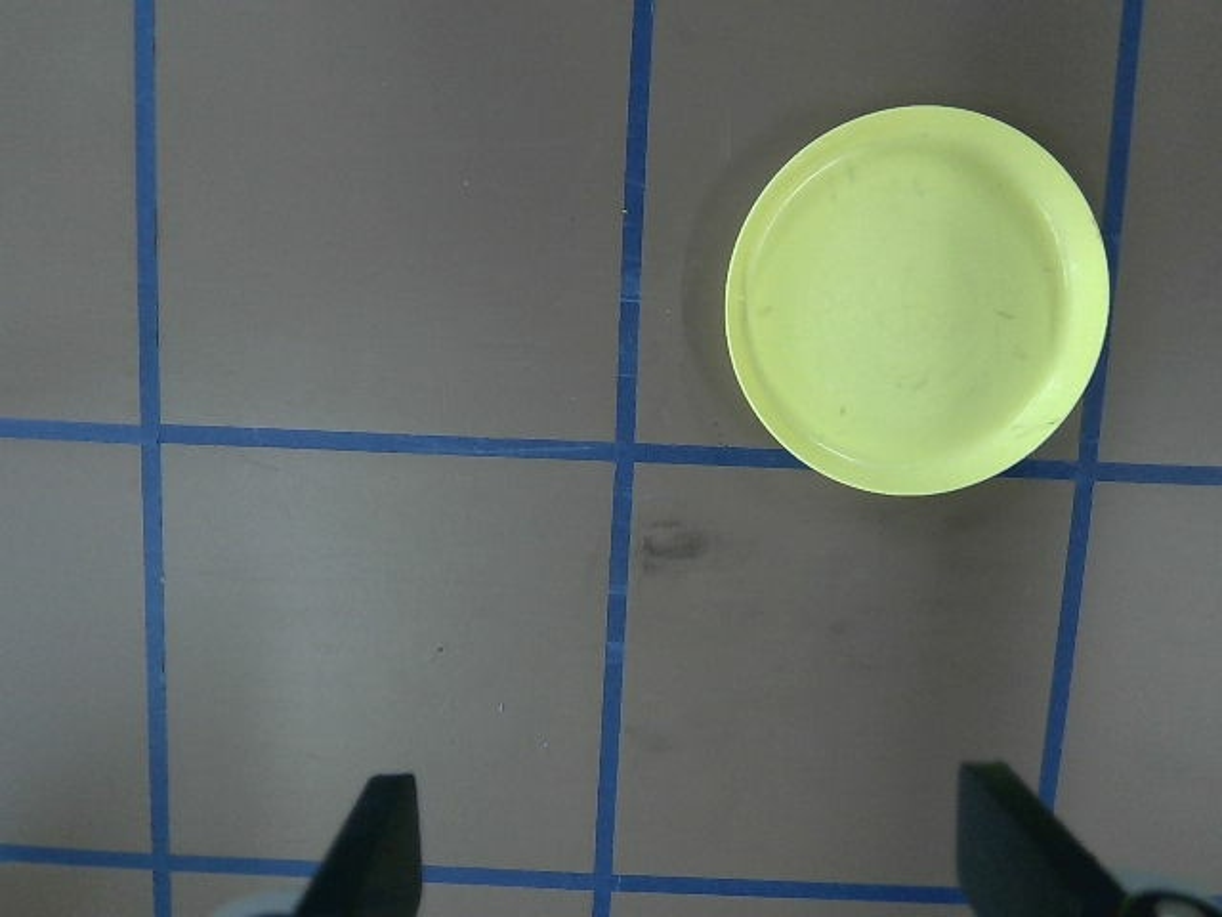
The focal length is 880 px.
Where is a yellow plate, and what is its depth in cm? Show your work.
Location: (919, 281)
Opposite edges: (917, 107), (917, 493)
Span in the image = 493 - 107 = 386 px
True span ~ 18.5 cm
Depth = focal length * true span / span in the image = 880 * 18.5 / 386 = 42.2 cm
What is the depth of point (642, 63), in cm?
42.9
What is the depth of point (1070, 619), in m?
0.47
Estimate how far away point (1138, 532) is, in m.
0.46
